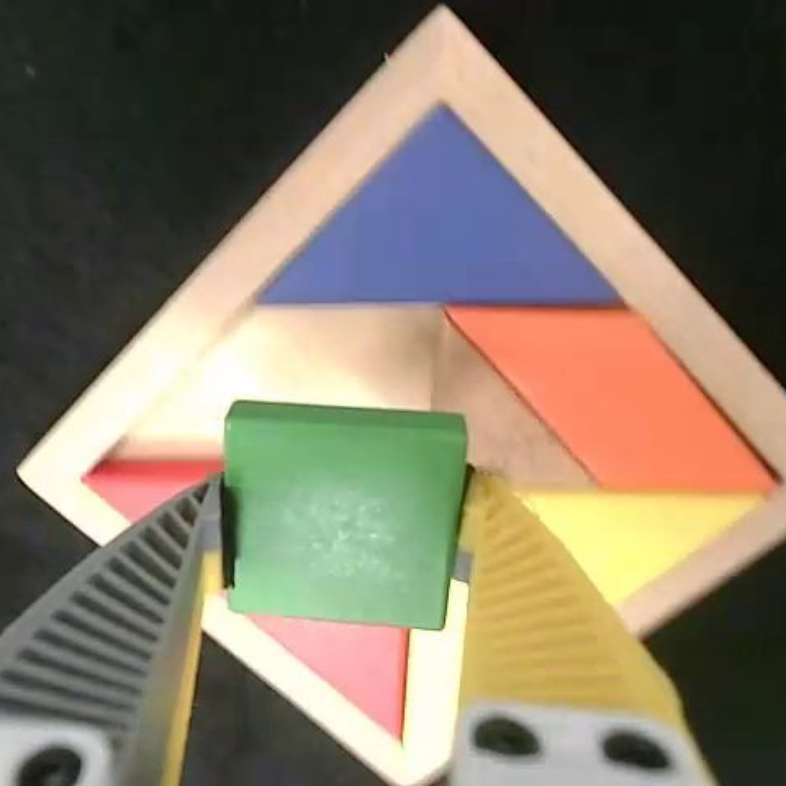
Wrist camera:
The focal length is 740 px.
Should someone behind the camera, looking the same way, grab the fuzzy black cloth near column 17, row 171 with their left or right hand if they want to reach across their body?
Right.
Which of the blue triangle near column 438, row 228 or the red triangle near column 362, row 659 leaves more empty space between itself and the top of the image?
The red triangle.
